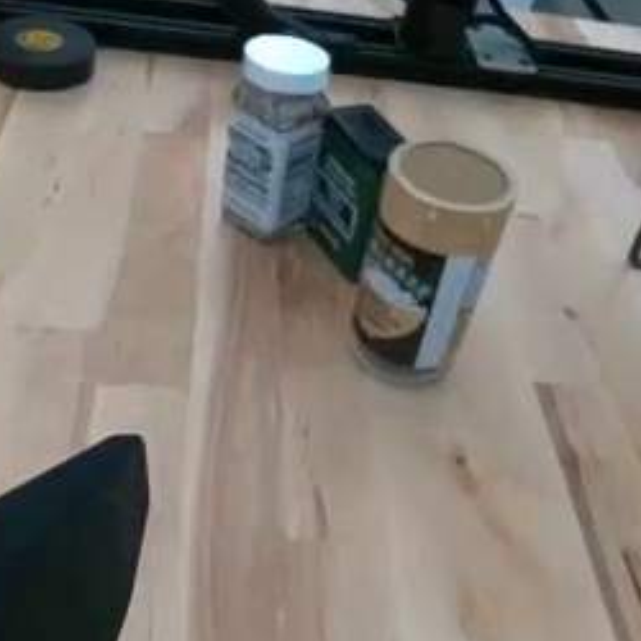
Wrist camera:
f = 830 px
If something were placed exactly halfway between the white-lidded jar at (278,98) and the tan cylinder at (449,188), would it appear to the right of the white-lidded jar at (278,98)? Format: JSON Answer: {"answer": "yes"}
The tan cylinder at (449,188) lands on which side, left or right, if the image is flipped side-to-side? Format: JSON Answer: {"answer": "left"}
